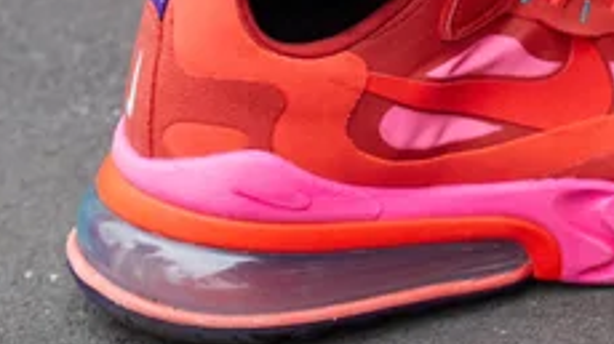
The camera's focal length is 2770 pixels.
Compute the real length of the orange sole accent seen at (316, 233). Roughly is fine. Approximately 15 cm
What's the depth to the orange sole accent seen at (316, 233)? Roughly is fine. Approximately 92 cm
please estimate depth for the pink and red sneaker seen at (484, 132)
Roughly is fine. Approximately 93 cm
